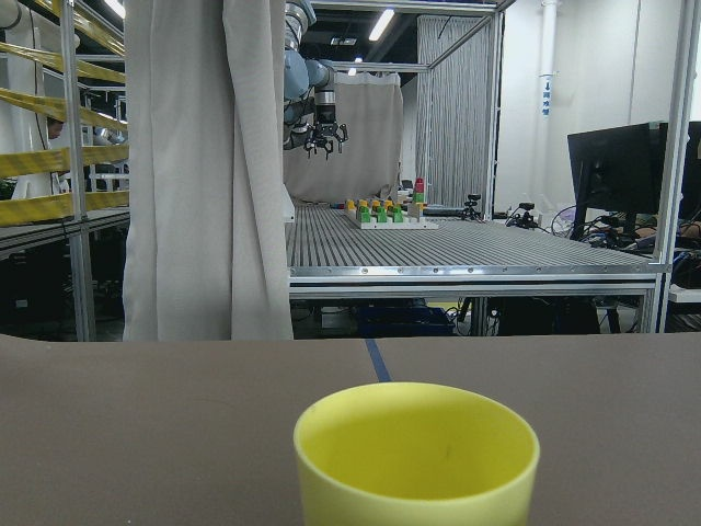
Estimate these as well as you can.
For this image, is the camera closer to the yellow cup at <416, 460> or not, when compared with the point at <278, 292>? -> yes
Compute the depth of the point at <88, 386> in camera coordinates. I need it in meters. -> roughly 0.411 m
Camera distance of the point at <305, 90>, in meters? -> roughly 1.372 m
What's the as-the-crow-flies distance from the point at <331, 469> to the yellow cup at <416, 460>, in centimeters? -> roughly 3.7 cm
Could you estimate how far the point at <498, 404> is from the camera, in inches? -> roughly 7.2 in
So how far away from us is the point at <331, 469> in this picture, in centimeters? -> roughly 18.5 cm
